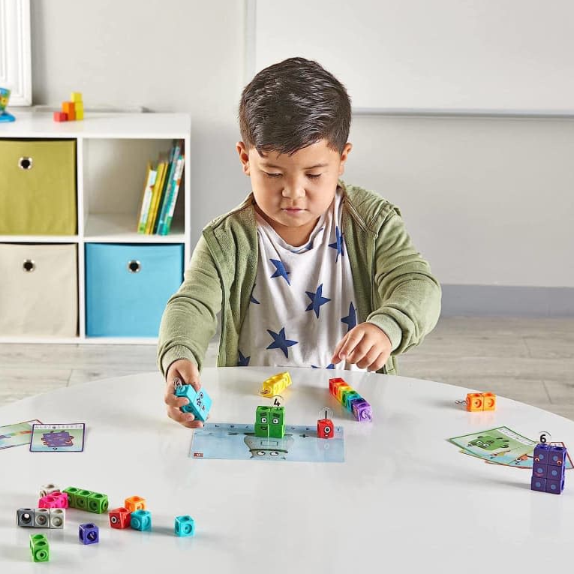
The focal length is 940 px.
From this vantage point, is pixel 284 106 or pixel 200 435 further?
pixel 284 106

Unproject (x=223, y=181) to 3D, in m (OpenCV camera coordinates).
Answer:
(-0.22, -0.36, 3.19)

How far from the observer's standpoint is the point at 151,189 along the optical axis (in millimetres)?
2877

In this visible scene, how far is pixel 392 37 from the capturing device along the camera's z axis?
3024 mm

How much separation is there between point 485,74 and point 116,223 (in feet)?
4.25

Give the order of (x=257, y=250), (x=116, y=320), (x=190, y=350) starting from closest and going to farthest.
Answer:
(x=190, y=350) → (x=257, y=250) → (x=116, y=320)

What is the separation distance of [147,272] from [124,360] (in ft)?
0.94

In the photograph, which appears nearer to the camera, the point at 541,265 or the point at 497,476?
the point at 497,476

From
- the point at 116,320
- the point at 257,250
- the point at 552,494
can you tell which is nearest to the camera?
the point at 552,494

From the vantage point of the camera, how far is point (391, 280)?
4.68 feet

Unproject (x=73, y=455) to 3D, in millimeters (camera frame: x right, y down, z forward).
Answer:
(-228, 179, 1002)

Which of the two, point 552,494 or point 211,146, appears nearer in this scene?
point 552,494

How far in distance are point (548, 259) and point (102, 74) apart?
164 centimetres

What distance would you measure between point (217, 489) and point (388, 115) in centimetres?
234

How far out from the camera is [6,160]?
277 cm

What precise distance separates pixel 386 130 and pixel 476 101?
31 centimetres

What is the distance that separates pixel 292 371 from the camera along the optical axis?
1274 millimetres

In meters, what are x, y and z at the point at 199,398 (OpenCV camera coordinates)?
(-0.10, 0.13, 1.08)

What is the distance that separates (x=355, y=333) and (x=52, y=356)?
1.78 metres

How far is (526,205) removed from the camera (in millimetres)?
3212

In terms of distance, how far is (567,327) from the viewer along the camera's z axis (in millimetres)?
3164

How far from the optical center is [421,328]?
1.33m

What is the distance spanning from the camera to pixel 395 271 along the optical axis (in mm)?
1429
